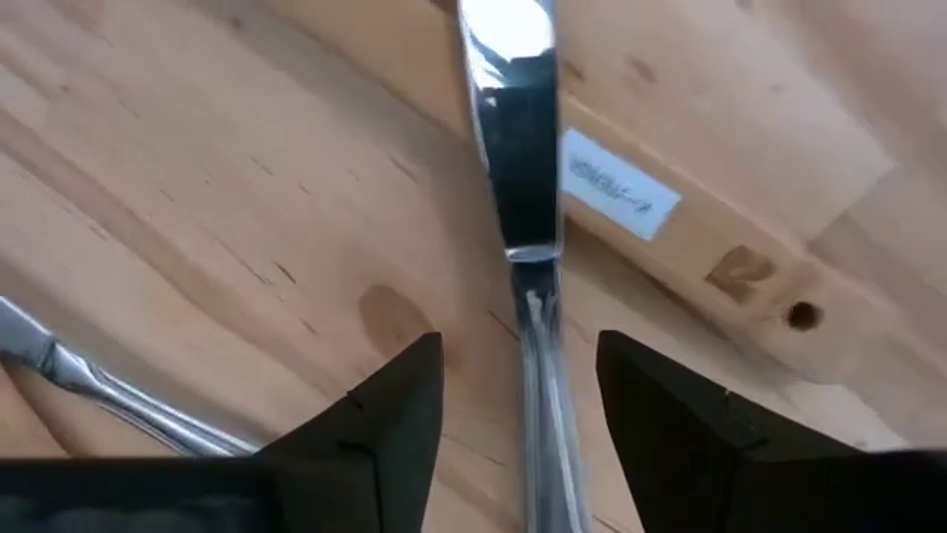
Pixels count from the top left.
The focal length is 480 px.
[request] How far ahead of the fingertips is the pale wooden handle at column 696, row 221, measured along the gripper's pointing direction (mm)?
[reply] 8 mm.
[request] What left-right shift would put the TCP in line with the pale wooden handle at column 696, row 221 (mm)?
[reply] Right 37 mm.
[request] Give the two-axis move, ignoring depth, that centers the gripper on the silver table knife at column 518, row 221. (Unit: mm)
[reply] Left 2 mm; up 28 mm.
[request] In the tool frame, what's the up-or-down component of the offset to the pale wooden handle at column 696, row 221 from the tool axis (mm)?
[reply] Up 28 mm.
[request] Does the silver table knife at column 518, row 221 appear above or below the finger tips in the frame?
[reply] Above.
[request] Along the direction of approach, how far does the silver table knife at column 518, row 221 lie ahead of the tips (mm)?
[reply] 7 mm.
